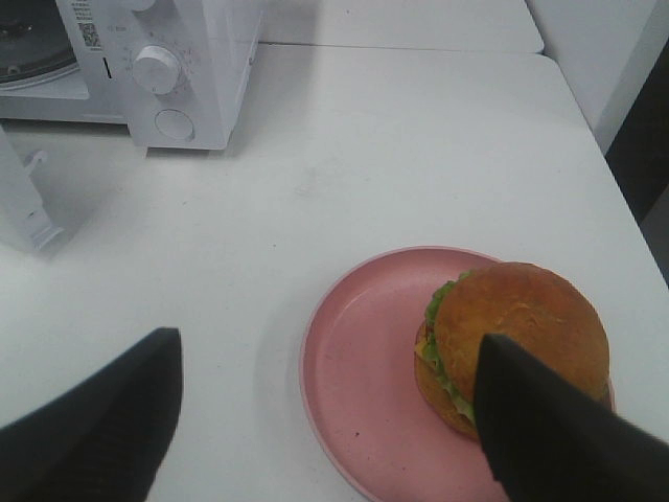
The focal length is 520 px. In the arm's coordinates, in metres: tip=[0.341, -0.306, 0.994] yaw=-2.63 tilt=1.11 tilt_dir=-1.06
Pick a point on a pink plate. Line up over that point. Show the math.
Pink plate: at (361, 355)
Going straight down, the gripper lands: below the image
Gap right in the image: about 0.023 m
Gap up in the image: about 0.137 m
Image right, in the arm's axes = (cos(yaw), sin(yaw)) = (cos(-2.63), sin(-2.63)) = (-0.872, -0.490)
Image up, in the arm's axes = (-sin(yaw), cos(yaw)) = (0.490, -0.872)
Move = gap right * image right + gap up * image up = 0.023 * (-0.872, -0.490) + 0.137 * (0.490, -0.872) = (0.047, -0.131) m
Goal = tip + move = (0.341, -0.306) + (0.047, -0.131) = (0.388, -0.437) m
Length of the move = sqrt(0.047^2 + (-0.131)^2) = 0.139 m
Lined up already (within 0.02 m)? 0.139 >= 0.02, so no
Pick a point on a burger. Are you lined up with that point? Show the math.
Burger: at (531, 305)
Going straight down, the gripper lands: below the image
Gap right in the image: about 0.116 m
Gap up in the image: about 0.115 m
Image right, in the arm's axes = (cos(yaw), sin(yaw)) = (cos(-2.63), sin(-2.63)) = (-0.872, -0.490)
Image up, in the arm's axes = (-sin(yaw), cos(yaw)) = (0.490, -0.872)
Move = gap right * image right + gap up * image up = 0.116 * (-0.872, -0.490) + 0.115 * (0.490, -0.872) = (-0.045, -0.157) m
Goal = tip + move = (0.341, -0.306) + (-0.045, -0.157) = (0.296, -0.463) m
Length of the move = sqrt((-0.045)^2 + (-0.157)^2) = 0.163 m
Lined up (within 0.02 m)? 0.163 >= 0.02, so no
